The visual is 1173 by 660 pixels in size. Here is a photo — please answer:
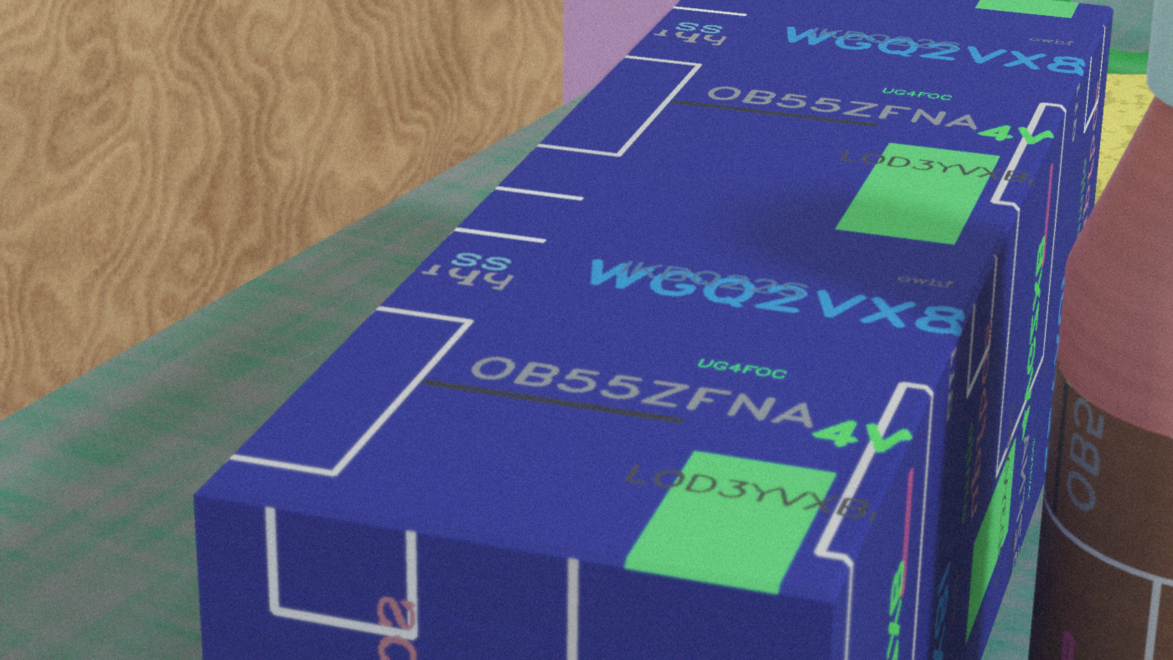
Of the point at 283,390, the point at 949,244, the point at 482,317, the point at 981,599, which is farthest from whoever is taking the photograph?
the point at 283,390

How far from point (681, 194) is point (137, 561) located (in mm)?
116

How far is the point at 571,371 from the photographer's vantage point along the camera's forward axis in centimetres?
31.7

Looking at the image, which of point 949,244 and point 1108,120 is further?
point 1108,120

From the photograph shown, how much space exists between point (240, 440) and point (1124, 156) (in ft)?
0.654

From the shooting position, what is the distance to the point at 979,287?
0.343 meters

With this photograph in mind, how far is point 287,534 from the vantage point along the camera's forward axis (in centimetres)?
28.7

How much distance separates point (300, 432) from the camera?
0.989 feet

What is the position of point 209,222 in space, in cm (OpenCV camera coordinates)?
(-10.6, -3.0, 74.4)

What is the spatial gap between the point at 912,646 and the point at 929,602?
0.037 ft

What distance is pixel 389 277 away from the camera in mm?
532

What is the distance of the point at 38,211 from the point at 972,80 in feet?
1.083

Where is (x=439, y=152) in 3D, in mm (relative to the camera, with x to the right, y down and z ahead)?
(-47, -57, 845)

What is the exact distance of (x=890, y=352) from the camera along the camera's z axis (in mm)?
323

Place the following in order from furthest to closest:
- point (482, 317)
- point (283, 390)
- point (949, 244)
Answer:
point (283, 390) > point (949, 244) > point (482, 317)

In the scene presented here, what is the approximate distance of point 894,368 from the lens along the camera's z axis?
31.9cm

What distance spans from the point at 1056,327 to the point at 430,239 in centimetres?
16.0

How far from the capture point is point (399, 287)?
1.115 ft

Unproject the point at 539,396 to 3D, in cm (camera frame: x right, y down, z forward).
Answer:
(-0.5, 0.8, 31.1)

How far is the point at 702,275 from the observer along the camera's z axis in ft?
1.130

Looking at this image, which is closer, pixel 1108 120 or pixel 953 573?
pixel 953 573

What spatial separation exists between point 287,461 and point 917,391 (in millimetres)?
75
